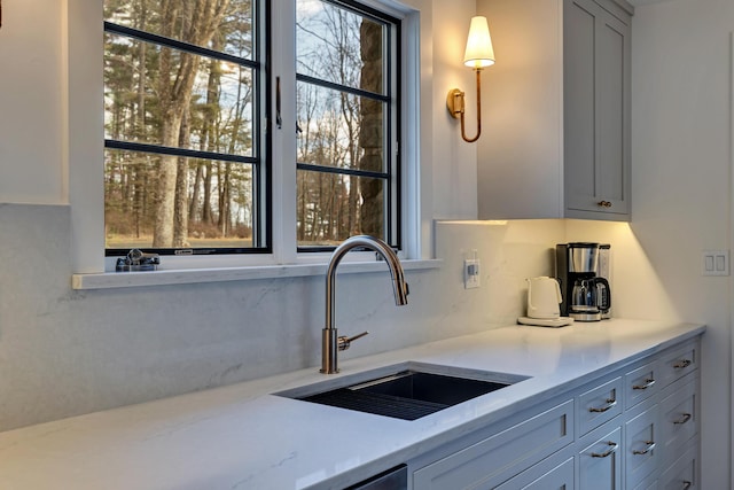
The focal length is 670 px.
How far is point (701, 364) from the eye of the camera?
296 centimetres

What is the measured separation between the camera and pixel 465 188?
2734 mm

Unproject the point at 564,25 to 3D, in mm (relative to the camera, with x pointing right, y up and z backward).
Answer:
(764, 846, -2604)

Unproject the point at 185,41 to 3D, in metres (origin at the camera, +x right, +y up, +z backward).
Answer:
(-0.48, 0.53, -1.77)

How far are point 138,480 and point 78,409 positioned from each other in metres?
0.45

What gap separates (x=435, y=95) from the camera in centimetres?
254

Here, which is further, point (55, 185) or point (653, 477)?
point (653, 477)

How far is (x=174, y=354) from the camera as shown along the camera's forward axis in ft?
5.31

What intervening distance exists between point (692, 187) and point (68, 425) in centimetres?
270

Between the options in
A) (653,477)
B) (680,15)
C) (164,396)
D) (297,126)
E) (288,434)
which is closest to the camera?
(288,434)

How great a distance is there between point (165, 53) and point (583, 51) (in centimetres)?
176

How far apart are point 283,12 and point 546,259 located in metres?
1.84

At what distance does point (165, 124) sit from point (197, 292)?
438 millimetres

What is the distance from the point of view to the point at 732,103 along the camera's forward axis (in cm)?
287

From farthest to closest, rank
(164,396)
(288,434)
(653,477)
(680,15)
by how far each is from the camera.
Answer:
(680,15) → (653,477) → (164,396) → (288,434)

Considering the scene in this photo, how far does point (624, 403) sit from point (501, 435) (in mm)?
852

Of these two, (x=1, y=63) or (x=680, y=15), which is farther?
(x=680, y=15)

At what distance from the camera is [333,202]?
2234mm

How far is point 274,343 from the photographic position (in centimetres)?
187

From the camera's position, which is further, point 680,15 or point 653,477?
point 680,15

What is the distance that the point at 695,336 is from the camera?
9.52 feet

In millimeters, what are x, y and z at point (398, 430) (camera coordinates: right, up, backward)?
(62, -366, -1327)

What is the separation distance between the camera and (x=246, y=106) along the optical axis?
193 centimetres
